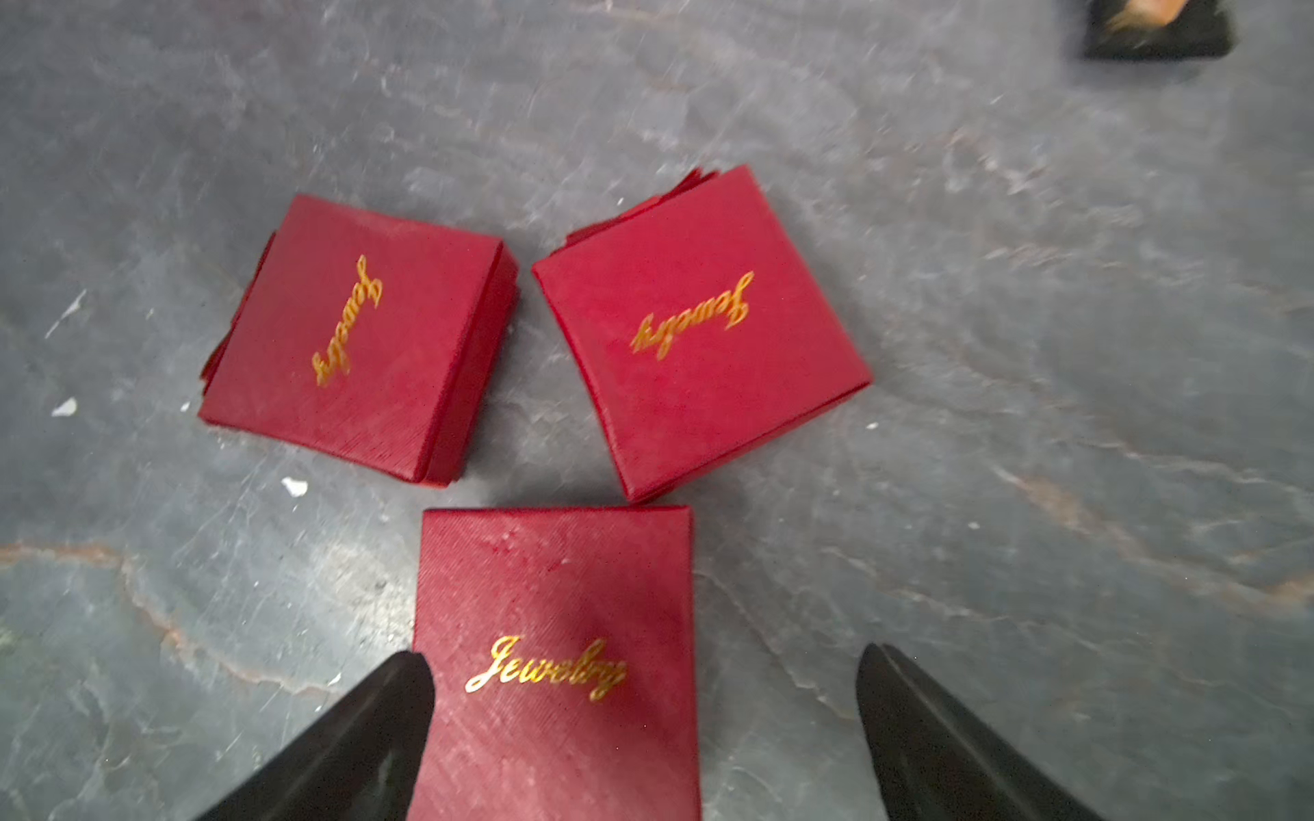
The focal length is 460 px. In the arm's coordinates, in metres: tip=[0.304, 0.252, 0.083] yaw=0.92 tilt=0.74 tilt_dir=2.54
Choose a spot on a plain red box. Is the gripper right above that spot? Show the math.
Plain red box: at (690, 403)
Where the gripper would land: (653, 635)
Offset right in the picture ≈ 0.012 m
Offset up in the picture ≈ 0.064 m
Picture right, in the arm's axes = (cos(yaw), sin(yaw)) = (cos(0.92), sin(0.92)) = (0.606, 0.796)
Picture up, in the arm's axes = (-sin(yaw), cos(yaw)) = (-0.796, 0.606)
Move = offset right × picture right + offset up × picture up = 0.012 × (0.606, 0.796) + 0.064 × (-0.796, 0.606) = (-0.044, 0.048) m
Target = tip + move = (0.304, 0.252) + (-0.044, 0.048) = (0.260, 0.300) m
Distance to move = √((-0.044)² + 0.048²) = 0.065 m
Lined up (within 0.02 m)? 0.065 ≥ 0.02, so no
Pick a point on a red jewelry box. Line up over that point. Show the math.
Red jewelry box: at (349, 366)
Where the gripper would land: (653, 635)
Offset right in the picture ≈ -0.104 m
Offset up in the picture ≈ 0.078 m
Picture right, in the arm's axes = (cos(yaw), sin(yaw)) = (cos(0.92), sin(0.92)) = (0.606, 0.796)
Picture up, in the arm's axes = (-sin(yaw), cos(yaw)) = (-0.796, 0.606)
Move = offset right × picture right + offset up × picture up = -0.104 × (0.606, 0.796) + 0.078 × (-0.796, 0.606) = (-0.125, -0.036) m
Target = tip + move = (0.304, 0.252) + (-0.125, -0.036) = (0.179, 0.216) m
Distance to move = √((-0.125)² + (-0.036)²) = 0.130 m
Lined up already (within 0.02 m)? 0.130 ≥ 0.02, so no
